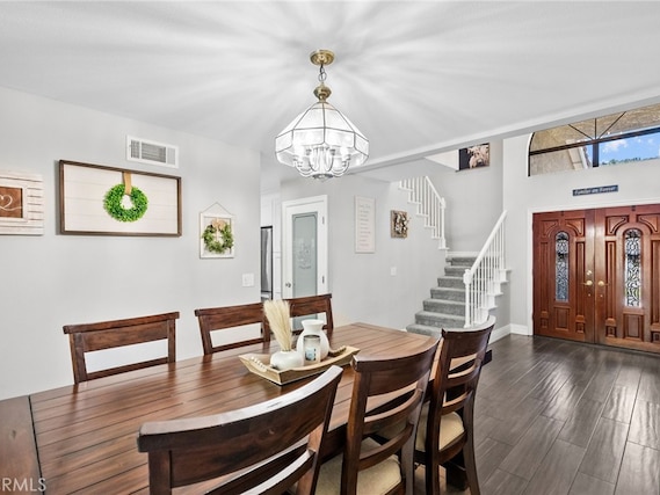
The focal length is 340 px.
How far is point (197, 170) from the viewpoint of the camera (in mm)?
3219

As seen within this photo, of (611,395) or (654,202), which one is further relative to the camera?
(654,202)

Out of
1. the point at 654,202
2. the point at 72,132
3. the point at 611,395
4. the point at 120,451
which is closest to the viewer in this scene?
the point at 120,451

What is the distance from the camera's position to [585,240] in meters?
5.18

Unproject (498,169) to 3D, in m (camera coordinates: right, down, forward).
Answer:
(3.15, -1.46, 6.50)

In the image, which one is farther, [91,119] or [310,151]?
[91,119]

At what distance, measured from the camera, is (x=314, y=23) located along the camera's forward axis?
1.65 m

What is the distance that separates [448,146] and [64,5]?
300 cm

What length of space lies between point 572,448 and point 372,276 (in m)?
2.86

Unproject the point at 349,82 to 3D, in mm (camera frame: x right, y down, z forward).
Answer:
(126, -1068, 2229)

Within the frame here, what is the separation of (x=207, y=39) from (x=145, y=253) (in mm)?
1830

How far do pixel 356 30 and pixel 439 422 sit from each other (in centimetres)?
189

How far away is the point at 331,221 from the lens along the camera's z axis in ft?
14.6

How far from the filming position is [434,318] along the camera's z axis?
17.4ft

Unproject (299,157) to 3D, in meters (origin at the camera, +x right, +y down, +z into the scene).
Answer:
(-0.18, -0.55, 2.08)

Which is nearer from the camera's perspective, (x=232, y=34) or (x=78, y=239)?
(x=232, y=34)

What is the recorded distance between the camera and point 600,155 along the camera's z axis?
200 inches

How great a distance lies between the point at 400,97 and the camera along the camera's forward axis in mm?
2440

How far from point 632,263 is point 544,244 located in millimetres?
1090

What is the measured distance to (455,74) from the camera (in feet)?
7.00

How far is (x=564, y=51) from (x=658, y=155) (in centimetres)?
410

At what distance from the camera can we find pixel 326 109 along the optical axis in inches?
74.4

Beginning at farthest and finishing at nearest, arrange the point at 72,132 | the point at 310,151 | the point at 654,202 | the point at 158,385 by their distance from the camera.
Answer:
the point at 654,202, the point at 72,132, the point at 310,151, the point at 158,385
